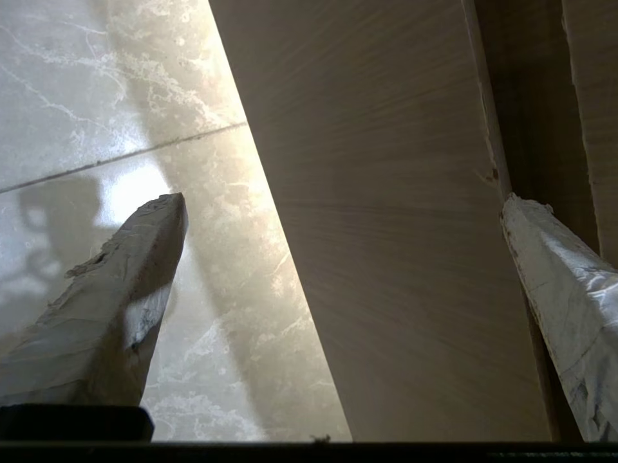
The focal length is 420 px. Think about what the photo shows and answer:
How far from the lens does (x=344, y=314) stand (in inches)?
13.12

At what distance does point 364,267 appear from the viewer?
273mm

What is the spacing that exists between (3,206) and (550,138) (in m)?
0.544

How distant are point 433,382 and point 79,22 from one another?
547 mm

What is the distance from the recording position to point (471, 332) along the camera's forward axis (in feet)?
0.653

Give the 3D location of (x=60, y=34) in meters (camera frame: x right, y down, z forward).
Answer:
(-0.292, -0.232, 0.486)

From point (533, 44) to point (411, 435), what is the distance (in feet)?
0.891

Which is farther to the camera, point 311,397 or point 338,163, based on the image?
point 311,397

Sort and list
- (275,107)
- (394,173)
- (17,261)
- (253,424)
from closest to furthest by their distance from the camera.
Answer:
1. (394,173)
2. (275,107)
3. (17,261)
4. (253,424)

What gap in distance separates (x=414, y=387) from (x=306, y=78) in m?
0.210

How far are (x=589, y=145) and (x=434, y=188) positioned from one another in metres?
0.065

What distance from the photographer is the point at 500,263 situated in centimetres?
16.7

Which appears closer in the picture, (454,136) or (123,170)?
(454,136)

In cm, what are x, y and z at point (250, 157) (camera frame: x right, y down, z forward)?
(-8.3, -10.5, 58.9)

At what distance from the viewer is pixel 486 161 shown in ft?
0.506

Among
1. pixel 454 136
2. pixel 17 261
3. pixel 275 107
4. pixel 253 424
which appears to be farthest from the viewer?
pixel 253 424

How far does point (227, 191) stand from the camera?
1.889 ft

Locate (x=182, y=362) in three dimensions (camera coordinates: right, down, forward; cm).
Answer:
(-17.3, 17.9, 56.3)

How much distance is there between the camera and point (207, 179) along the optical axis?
1.851ft

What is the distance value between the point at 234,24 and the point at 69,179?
12.08 inches

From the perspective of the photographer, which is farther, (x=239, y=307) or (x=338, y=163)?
(x=239, y=307)

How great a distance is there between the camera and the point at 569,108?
0.429ft

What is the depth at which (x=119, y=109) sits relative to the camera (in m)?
0.516
